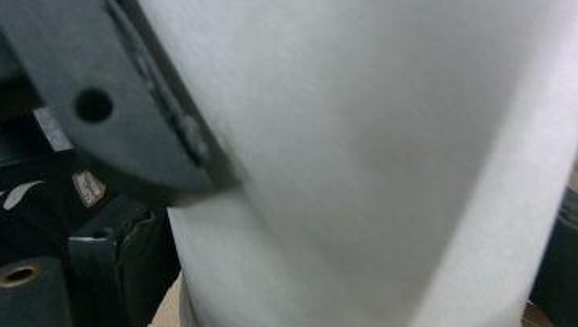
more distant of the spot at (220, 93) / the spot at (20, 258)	the spot at (20, 258)
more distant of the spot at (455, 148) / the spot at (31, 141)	the spot at (31, 141)
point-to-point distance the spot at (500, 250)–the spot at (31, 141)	48.8cm
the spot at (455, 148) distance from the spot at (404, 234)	1.5cm
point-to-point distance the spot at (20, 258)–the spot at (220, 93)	28.5cm
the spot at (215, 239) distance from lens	6.3cm
